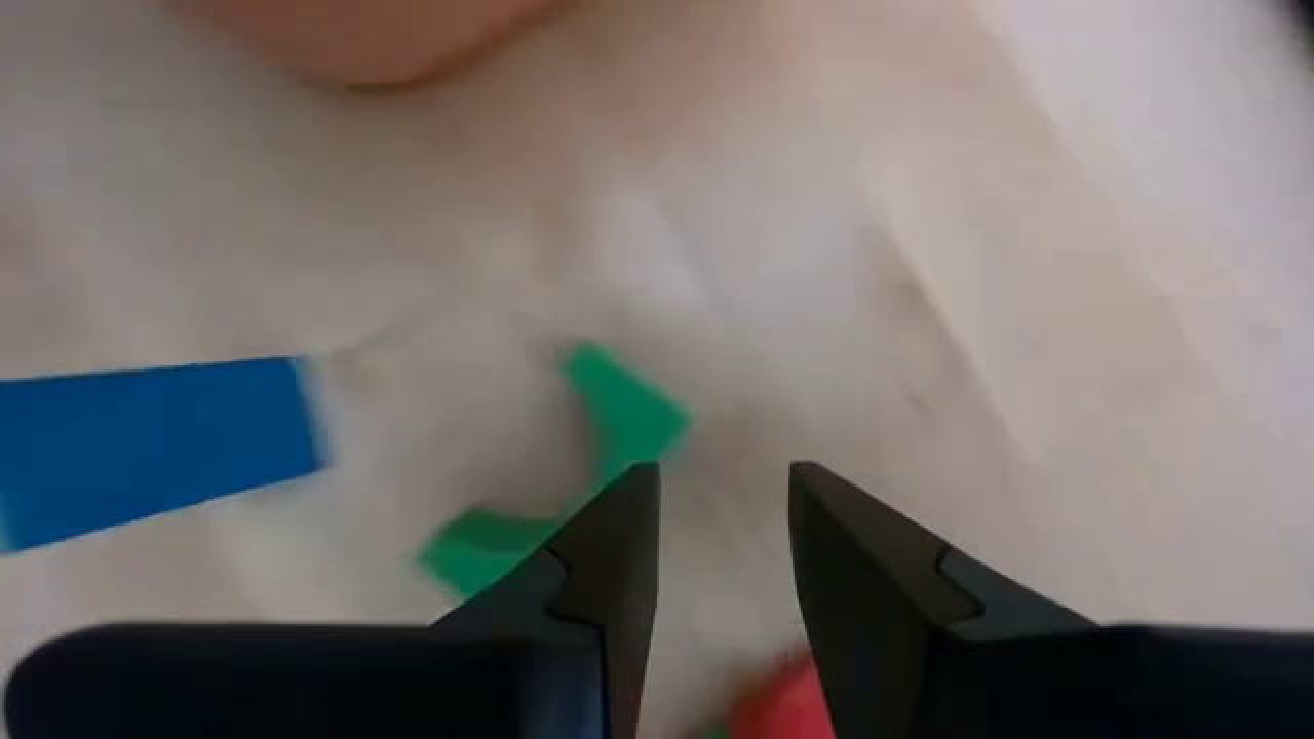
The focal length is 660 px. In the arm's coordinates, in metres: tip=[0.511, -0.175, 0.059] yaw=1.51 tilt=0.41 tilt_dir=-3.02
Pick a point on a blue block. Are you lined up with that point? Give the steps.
Blue block: at (138, 442)
Where the gripper would land: (720, 456)
Gap right in the image ≈ -0.114 m
Gap up in the image ≈ 0.005 m
Image right, in the arm's axes = (cos(yaw), sin(yaw)) = (cos(1.51), sin(1.51)) = (0.061, 0.998)
Image up, in the arm's axes = (-sin(yaw), cos(yaw)) = (-0.998, 0.061)
Move = gap right × image right + gap up × image up = -0.114 × (0.061, 0.998) + 0.005 × (-0.998, 0.061) = (-0.012, -0.113) m
New position = tip + move = (0.511, -0.175) + (-0.012, -0.113) = (0.499, -0.288) m
Length of the move = √((-0.012)² + (-0.113)²) = 0.114 m
Lined up (within 0.02 m)? 0.114 ≥ 0.02, so no
